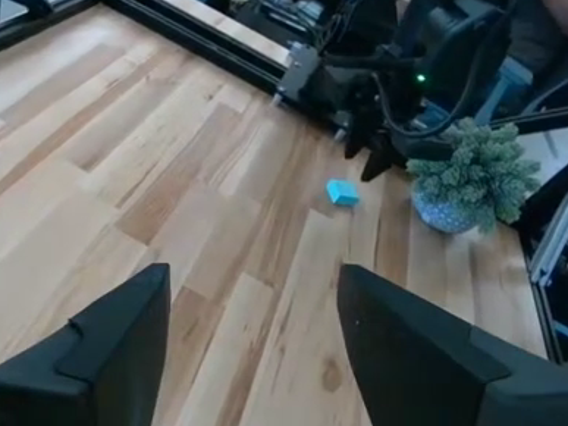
Find the depth of the spot at (310,404). No need to be exact. Tell me briefly.

Around 0.39 metres.

What is the distance between the spot at (310,404) and the spot at (50,407), measured point to point? No need to be exact. Tell me briefly.

Approximately 0.38 metres.

Need the farther of the spot at (182,354) and the spot at (50,407) from the camera. Answer in a sentence.

The spot at (182,354) is the farther one.

Okay, the spot at (322,207) versus the spot at (549,240): which one's closer to the camera? Answer in a sentence.

I'd say the spot at (322,207).

camera to the spot at (146,58) distance pls
No need to be exact. Tell me briefly.

Looks like 0.64 metres.

How far from the camera would you say the spot at (25,240) is? No need to be exact. Tell me briefly.

Somewhere near 0.37 metres.

